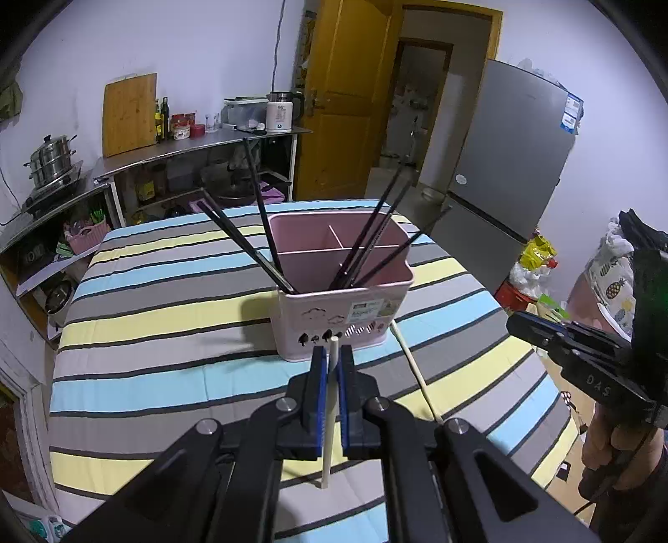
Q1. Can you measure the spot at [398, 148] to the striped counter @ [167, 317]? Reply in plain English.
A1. Approximately 4.027 meters.

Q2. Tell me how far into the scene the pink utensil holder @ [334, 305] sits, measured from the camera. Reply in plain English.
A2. About 0.248 meters from the camera.

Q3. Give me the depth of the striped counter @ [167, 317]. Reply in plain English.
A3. Its depth is about 0.299 meters.

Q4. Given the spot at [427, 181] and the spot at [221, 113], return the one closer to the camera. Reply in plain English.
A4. Should be the spot at [221, 113].

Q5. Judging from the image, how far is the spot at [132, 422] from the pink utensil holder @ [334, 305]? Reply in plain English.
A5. It comes to 0.265 meters.

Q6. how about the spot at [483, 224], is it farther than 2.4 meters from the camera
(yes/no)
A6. No.

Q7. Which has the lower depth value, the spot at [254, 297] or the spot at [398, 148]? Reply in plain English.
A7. Closer: the spot at [254, 297]

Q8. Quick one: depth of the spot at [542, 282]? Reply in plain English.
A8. I'd say 1.060 meters.

